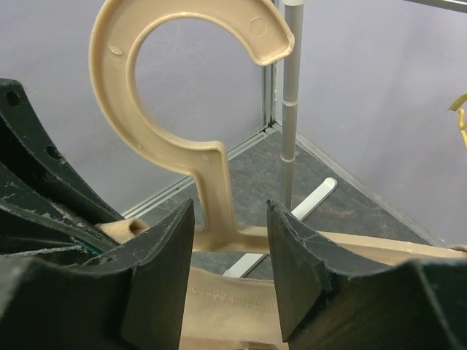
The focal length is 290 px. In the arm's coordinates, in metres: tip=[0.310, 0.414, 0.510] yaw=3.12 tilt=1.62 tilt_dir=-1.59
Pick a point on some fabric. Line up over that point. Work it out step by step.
Fabric: at (230, 313)
Where the gripper would land: (229, 208)
Error right in the picture ≈ -0.007 m
Error up in the picture ≈ -0.028 m
Picture right, in the arm's axes = (cos(yaw), sin(yaw)) = (cos(3.12), sin(3.12)) = (-1.000, 0.022)
Picture up, in the arm's axes = (-sin(yaw), cos(yaw)) = (-0.022, -1.000)
Move = error right · picture right + error up · picture up = -0.007 · (-1.000, 0.022) + (-0.028) · (-0.022, -1.000) = (0.008, 0.028) m
Goal = tip + move = (0.310, 0.414) + (0.008, 0.028) = (0.318, 0.442) m
Distance to move = √(0.008² + 0.028²) = 0.029 m
Already lined up (within 0.02 m)? 0.029 ≥ 0.02, so no
